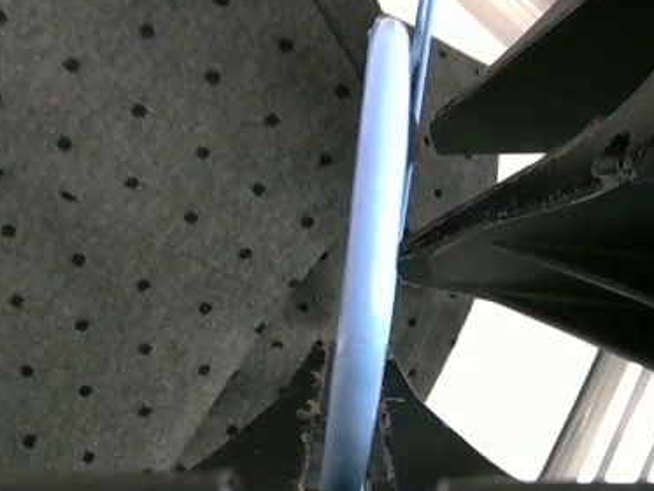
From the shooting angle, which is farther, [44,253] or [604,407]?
[604,407]

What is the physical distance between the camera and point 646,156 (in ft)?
0.427

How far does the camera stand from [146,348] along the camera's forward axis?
224 millimetres

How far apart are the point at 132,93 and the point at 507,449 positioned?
0.244 m

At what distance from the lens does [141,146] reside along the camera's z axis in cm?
20.1

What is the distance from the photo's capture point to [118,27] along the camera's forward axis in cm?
19.4

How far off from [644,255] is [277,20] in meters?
0.119

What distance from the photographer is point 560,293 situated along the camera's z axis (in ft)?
0.564

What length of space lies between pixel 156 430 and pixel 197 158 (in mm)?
92

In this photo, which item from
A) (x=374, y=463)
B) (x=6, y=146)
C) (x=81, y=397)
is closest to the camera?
(x=374, y=463)

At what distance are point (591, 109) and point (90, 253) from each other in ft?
0.512

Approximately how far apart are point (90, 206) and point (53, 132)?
24 millimetres

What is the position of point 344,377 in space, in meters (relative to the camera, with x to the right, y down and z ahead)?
(0.002, 0.016, 0.083)

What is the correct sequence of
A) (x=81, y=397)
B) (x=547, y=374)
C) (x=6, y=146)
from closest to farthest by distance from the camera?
(x=6, y=146) < (x=81, y=397) < (x=547, y=374)

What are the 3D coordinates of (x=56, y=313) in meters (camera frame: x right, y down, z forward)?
(-0.083, 0.021, 0.212)

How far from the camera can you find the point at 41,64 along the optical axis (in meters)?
0.192

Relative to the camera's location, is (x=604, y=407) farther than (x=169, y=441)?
Yes

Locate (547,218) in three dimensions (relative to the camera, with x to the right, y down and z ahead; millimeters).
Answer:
(51, -6, 155)

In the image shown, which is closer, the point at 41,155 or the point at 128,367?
the point at 41,155

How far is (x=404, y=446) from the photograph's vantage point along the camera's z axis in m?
0.086

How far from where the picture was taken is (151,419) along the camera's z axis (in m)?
0.227

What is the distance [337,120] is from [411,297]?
0.100 metres

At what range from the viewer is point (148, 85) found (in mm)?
197
